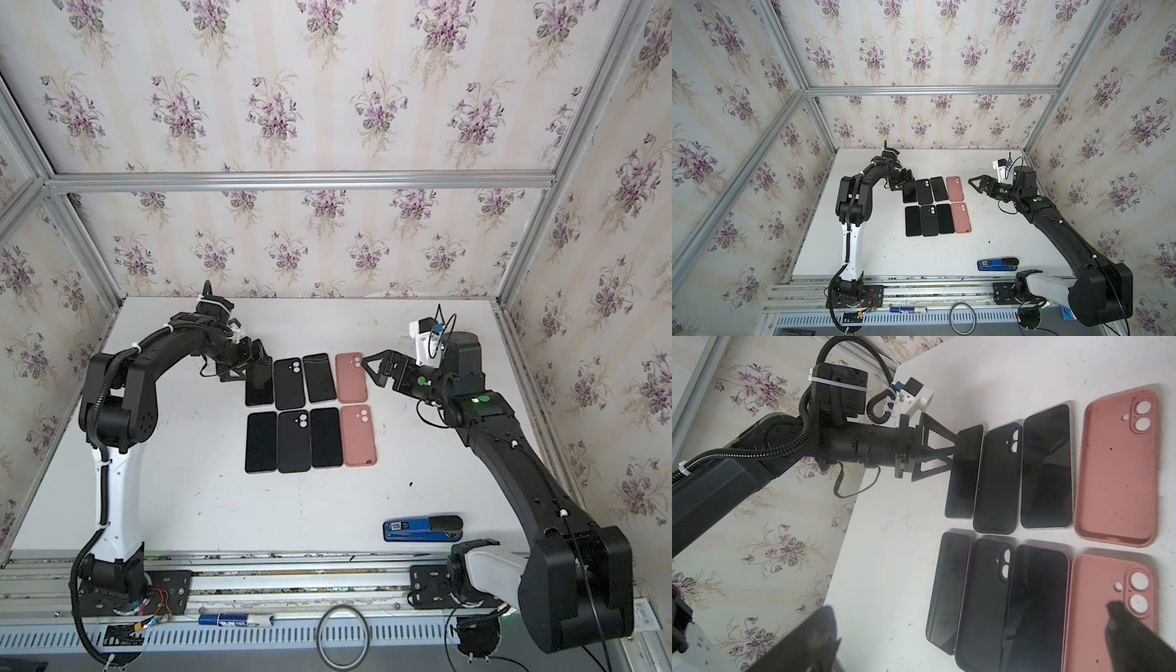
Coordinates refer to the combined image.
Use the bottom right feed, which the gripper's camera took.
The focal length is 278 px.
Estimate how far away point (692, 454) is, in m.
0.608
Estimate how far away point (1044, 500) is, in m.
0.337
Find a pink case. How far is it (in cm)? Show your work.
Location: (1120, 470)
Endpoints: (1115, 543), (1117, 393)
Size in pixels = sqrt((1117 - 1115)^2 + (543 - 393)^2) = 150 px
True size ≈ 15.5 cm
Depth = focal length * true size / size in pixels = 278 * 15.5 / 150 = 28.7 cm
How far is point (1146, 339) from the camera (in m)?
0.315
